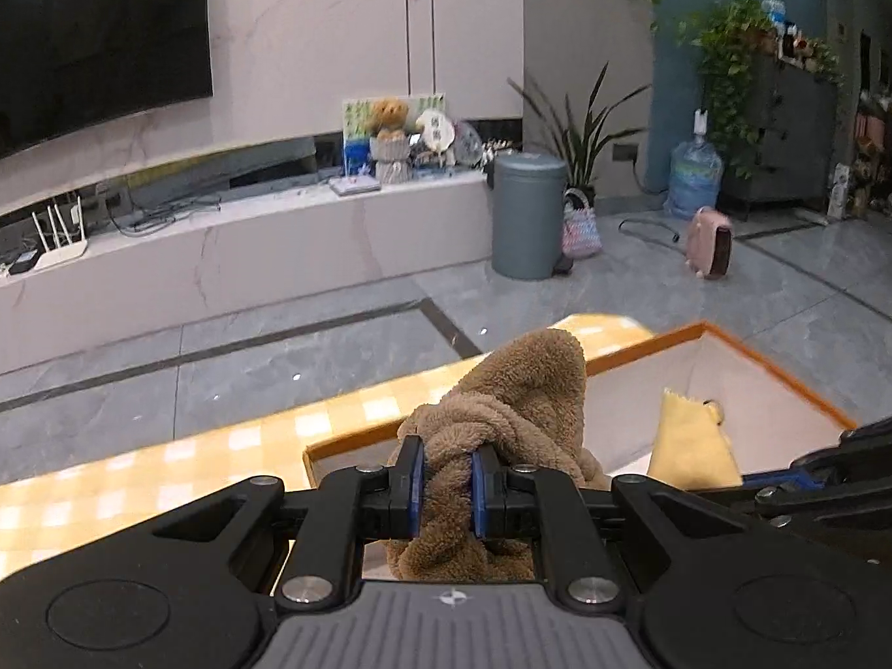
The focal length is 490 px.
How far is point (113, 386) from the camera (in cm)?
111.1
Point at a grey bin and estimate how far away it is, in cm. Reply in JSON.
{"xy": [529, 216], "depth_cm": 149.7}
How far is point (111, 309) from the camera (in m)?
1.26
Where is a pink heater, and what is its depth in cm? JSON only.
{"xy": [712, 242], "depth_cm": 148.6}
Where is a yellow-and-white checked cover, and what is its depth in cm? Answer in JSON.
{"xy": [124, 497], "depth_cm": 30.6}
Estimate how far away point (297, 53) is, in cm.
136.2
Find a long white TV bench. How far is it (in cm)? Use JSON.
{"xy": [222, 262], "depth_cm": 136.8}
